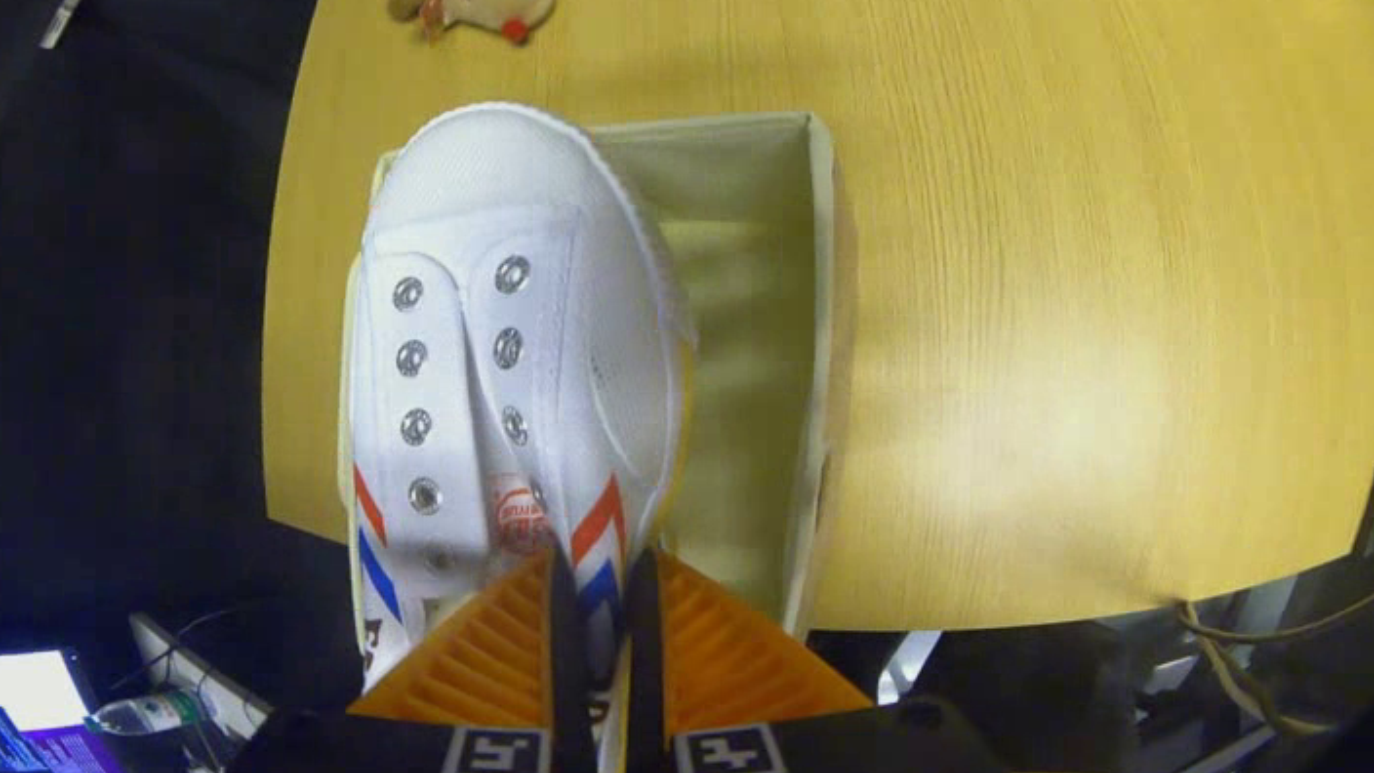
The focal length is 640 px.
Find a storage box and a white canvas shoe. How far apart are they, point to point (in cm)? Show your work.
Storage box: pixel (746, 514), depth ≈ 35.6 cm
White canvas shoe: pixel (522, 348), depth ≈ 13.3 cm
Difference in the image plane ≈ 16.3 cm
Depth difference = 35.6 − 13.3 = 22.3 cm
Distance = √(difference in the image plane² + depth difference²) = √(16.3² + 22.3²) = 27.6 cm
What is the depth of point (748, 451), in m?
0.360
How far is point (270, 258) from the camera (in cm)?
56.6
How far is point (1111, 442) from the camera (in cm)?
27.7
